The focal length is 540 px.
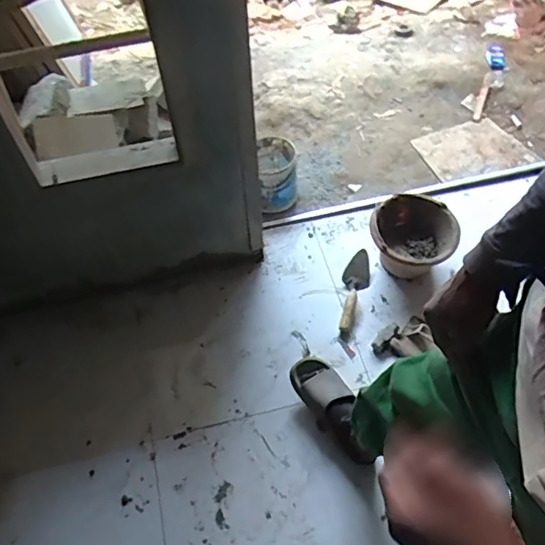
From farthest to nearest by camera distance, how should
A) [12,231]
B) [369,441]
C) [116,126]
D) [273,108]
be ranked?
[273,108], [116,126], [12,231], [369,441]

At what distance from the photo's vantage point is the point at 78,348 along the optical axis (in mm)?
1571

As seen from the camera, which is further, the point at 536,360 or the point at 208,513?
the point at 208,513

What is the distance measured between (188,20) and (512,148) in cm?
157.2

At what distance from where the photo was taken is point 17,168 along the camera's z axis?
123.7 cm

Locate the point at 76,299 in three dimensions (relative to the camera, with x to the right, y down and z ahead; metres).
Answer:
(-0.568, 0.077, 1.560)

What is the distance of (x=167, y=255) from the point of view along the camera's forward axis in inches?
62.86

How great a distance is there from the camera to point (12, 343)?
149.2 cm

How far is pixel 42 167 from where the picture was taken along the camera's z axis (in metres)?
1.34

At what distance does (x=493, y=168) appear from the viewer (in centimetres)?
212.7

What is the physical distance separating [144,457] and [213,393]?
24.2 cm

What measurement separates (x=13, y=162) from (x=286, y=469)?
0.99 meters

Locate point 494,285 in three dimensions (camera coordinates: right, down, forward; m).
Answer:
(0.250, 0.014, 0.605)

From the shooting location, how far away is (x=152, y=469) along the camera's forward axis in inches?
54.25

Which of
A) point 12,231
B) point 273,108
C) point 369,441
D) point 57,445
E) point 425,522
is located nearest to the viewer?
point 425,522

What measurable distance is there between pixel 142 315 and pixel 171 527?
0.59 metres

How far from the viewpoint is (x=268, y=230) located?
1800mm

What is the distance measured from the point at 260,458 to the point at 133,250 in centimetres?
66.6

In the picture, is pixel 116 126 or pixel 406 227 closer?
pixel 406 227

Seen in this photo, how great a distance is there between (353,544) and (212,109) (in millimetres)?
1091

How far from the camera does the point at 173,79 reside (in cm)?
124.1

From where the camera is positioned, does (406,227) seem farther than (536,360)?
Yes

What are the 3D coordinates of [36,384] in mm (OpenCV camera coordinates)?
(-682, 323, 1555)
